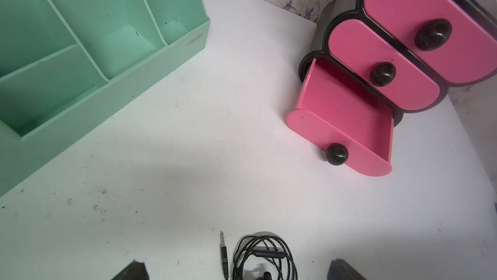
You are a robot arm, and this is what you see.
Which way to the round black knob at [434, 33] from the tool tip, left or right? right
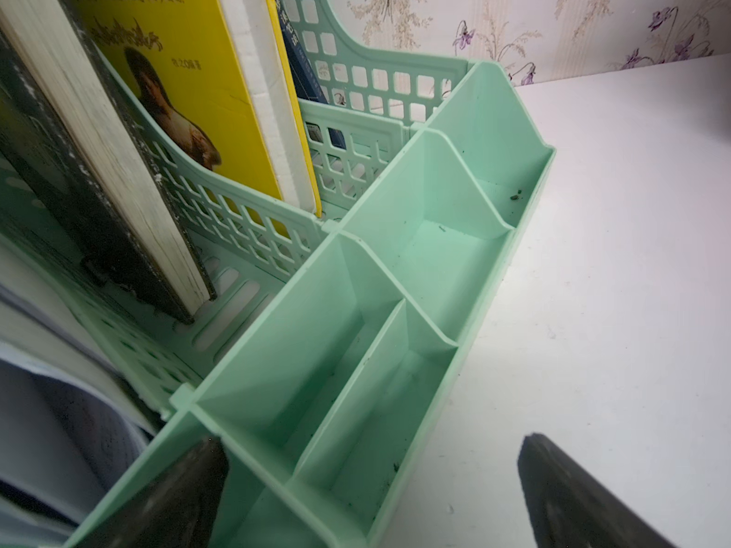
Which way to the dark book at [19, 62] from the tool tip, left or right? left
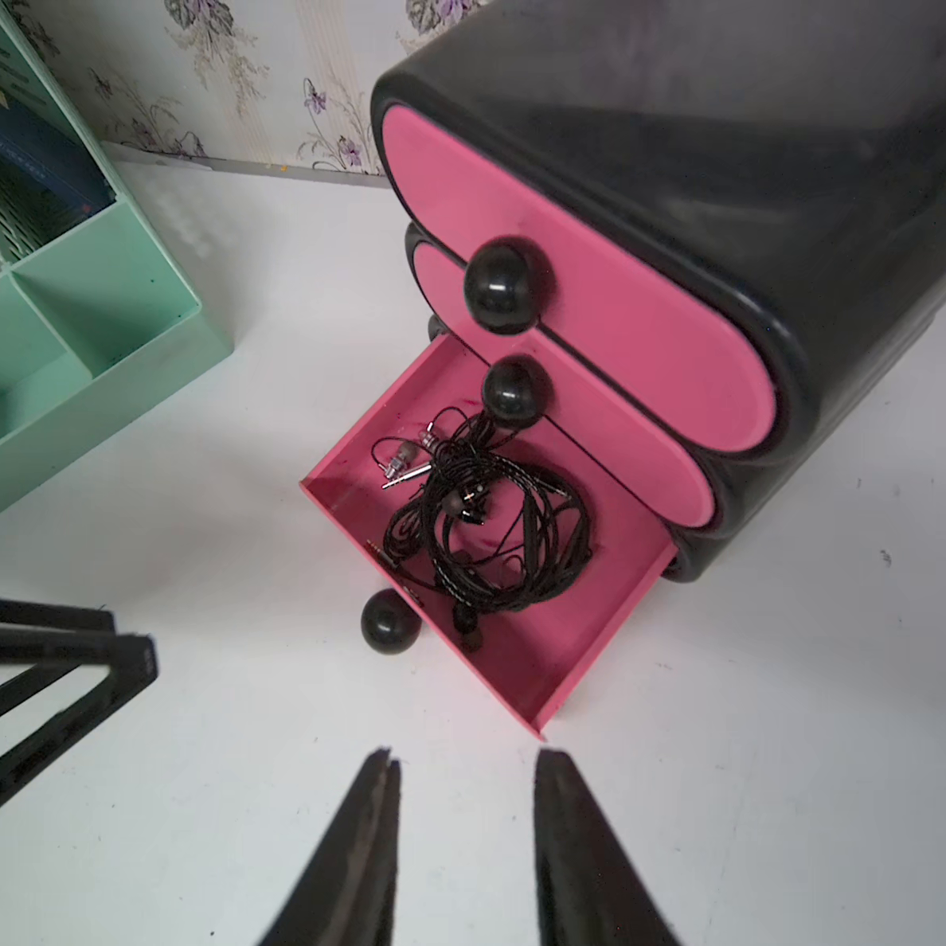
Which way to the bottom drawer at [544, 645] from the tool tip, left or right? right
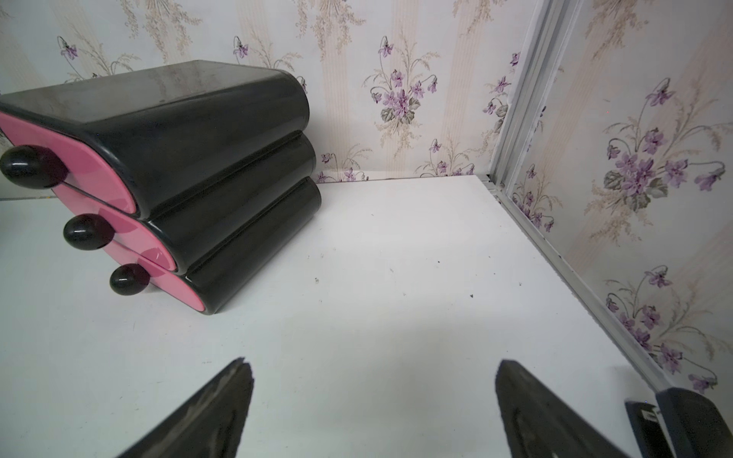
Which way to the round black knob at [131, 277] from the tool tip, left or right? left
